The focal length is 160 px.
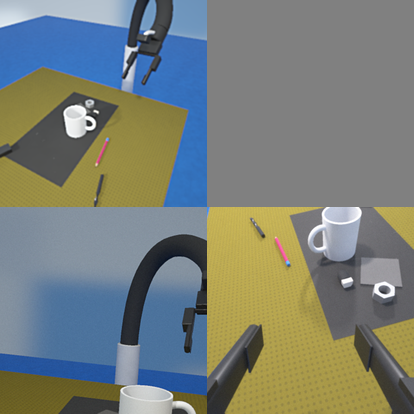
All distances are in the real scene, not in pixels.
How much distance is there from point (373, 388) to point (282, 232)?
1.326 feet

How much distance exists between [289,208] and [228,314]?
0.379m

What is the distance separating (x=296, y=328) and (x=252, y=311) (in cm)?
9.2

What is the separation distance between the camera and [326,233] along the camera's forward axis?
314 millimetres

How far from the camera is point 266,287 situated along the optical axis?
1.092ft

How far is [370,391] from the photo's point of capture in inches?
8.50

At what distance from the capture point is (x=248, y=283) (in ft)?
1.123

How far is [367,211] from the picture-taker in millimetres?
445

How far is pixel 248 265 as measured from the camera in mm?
373

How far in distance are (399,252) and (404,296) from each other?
0.392 ft

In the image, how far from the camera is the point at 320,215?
455mm

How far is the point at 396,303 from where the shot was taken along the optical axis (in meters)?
0.283

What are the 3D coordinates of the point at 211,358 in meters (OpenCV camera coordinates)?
(-0.158, 0.076, 0.262)

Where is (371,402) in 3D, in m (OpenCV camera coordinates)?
(0.078, 0.118, 0.210)

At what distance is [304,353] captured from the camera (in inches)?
9.91

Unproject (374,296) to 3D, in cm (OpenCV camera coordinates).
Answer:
(11.2, -2.4, 28.6)

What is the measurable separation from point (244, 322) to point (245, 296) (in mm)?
59

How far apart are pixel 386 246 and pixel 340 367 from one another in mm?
286
